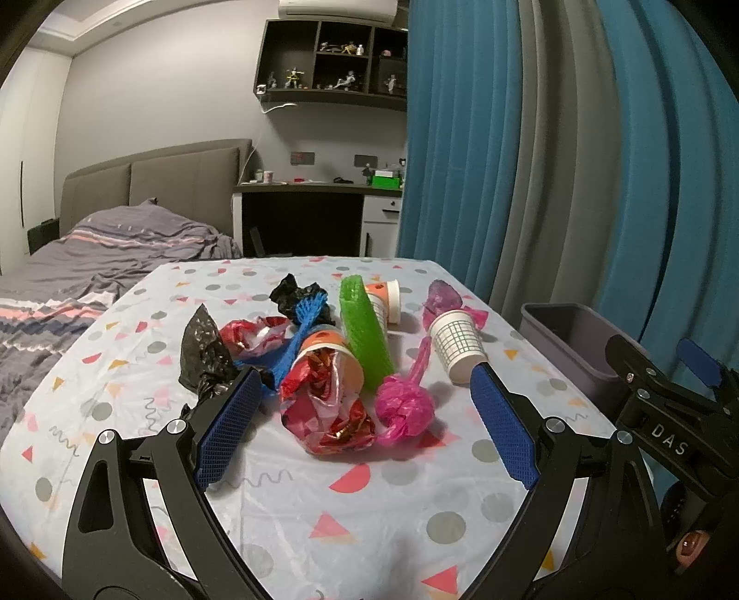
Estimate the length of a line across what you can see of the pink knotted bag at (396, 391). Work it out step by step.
Real span ≈ 4.9 cm
Edges: (375, 393), (427, 390)
Apparent span = √((427 - 375)² + (393 - 390)²) = 52 px
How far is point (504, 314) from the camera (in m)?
0.680
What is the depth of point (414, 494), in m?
0.190
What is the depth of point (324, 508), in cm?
17.2
